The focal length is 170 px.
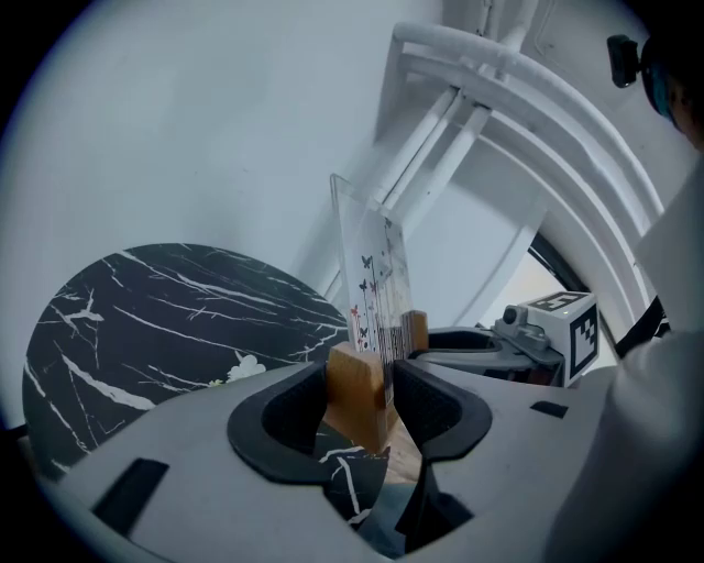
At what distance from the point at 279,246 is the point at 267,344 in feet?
1.97

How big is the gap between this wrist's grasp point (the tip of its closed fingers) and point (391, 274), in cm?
6.4

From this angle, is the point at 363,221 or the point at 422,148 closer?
the point at 363,221

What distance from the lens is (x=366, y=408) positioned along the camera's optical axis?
0.293 ft

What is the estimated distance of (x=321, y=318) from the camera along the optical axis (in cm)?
52.7

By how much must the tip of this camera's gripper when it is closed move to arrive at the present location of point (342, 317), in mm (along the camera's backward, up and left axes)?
(-493, -81, 51)

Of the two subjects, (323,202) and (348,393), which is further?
(323,202)

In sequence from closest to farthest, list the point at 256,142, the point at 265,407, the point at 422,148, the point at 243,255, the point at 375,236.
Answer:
the point at 265,407 → the point at 375,236 → the point at 256,142 → the point at 243,255 → the point at 422,148

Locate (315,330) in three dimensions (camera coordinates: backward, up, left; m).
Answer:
(-0.461, -0.143, 0.113)

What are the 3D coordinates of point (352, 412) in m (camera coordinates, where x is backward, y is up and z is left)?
(-0.095, -0.089, 0.001)

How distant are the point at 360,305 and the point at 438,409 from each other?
7.1cm

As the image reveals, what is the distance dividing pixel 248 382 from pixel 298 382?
0.03 metres

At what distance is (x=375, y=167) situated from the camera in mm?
872

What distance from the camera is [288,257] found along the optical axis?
91.5cm

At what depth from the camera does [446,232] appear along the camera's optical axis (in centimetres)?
82.6

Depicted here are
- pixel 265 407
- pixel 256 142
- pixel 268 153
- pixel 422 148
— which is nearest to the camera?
pixel 265 407

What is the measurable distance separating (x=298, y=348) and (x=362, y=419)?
1.056 ft

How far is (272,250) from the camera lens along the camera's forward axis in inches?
30.35

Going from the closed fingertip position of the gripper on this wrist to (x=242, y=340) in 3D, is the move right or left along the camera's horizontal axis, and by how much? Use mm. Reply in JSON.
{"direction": "left", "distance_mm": 242}

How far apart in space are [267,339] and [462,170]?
117.4 centimetres

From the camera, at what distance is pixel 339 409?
0.324 ft

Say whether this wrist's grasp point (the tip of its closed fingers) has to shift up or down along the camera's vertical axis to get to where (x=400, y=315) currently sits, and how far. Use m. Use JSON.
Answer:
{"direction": "up", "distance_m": 0.026}

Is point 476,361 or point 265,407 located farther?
point 476,361

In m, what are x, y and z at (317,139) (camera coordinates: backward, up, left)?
(-0.566, 0.599, 0.155)

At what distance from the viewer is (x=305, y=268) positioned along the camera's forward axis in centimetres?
106.7

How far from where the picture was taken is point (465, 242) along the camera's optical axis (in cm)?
80.0
